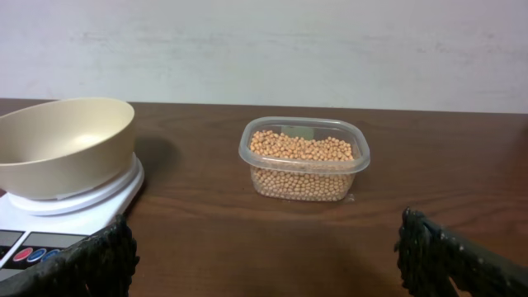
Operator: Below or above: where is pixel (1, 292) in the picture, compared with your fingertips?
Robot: below
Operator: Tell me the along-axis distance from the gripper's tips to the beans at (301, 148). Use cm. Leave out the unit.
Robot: 25.5
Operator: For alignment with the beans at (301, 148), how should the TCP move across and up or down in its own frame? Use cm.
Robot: 5.2 right; 8.0 down
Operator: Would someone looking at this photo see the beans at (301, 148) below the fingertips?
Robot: no
